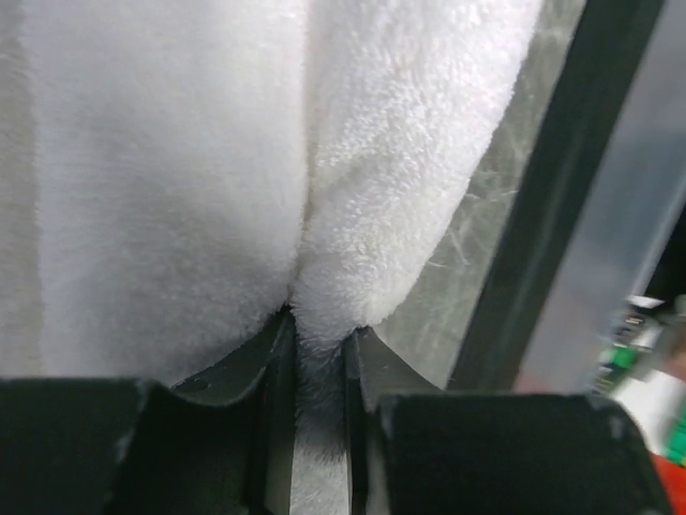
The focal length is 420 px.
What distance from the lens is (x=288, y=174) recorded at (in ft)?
0.357

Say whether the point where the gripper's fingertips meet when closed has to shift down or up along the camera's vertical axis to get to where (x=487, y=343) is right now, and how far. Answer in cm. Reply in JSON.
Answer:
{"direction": "down", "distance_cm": 4.7}

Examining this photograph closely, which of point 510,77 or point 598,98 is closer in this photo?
point 510,77

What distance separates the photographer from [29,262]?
0.096 metres

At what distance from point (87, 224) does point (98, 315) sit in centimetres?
2.3

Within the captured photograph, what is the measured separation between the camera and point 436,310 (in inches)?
10.04

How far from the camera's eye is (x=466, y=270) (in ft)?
0.858

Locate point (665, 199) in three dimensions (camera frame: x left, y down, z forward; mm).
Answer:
(-442, -84, 566)

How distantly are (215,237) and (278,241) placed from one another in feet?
0.054

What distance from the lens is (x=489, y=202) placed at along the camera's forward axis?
0.249m

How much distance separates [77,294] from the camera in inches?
3.88

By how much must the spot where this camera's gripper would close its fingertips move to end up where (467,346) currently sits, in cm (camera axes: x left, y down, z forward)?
(-9.8, 4.4, 15.5)

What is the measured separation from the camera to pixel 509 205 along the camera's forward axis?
26.7 cm

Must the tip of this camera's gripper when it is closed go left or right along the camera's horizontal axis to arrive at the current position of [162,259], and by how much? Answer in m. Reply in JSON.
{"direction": "left", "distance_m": 0.037}

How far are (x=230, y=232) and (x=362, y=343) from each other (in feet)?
0.140

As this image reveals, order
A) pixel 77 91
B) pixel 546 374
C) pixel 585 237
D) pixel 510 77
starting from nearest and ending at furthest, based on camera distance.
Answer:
pixel 77 91, pixel 510 77, pixel 585 237, pixel 546 374

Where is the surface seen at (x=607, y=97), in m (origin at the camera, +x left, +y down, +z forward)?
(-0.191, -0.117, 0.298)

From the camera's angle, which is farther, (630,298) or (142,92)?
(630,298)

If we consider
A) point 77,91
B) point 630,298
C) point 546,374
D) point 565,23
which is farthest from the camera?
point 630,298

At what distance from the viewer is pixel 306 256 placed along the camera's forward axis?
116 mm

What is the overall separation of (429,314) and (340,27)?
0.182m

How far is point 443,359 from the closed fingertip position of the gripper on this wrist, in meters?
0.165

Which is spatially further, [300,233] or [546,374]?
[546,374]

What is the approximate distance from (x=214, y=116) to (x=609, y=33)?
0.283m

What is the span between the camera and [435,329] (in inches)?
10.36

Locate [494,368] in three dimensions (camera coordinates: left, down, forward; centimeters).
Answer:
(-12.8, 9.0, 34.8)
